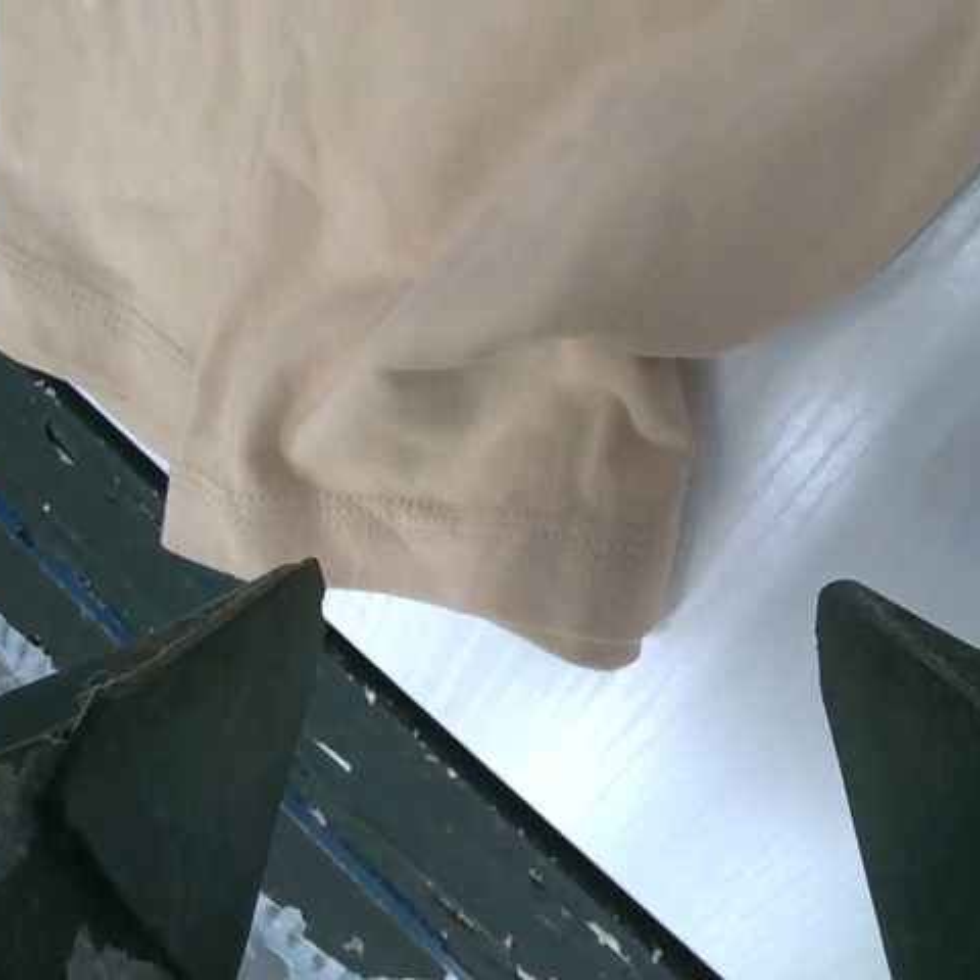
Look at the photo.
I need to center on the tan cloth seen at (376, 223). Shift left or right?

left

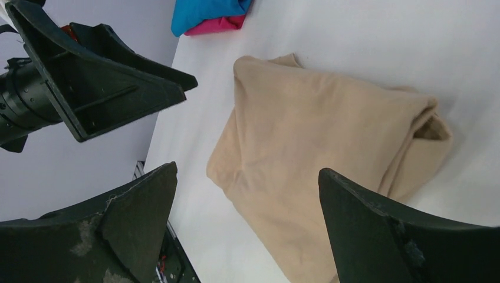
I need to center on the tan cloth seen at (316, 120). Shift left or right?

right

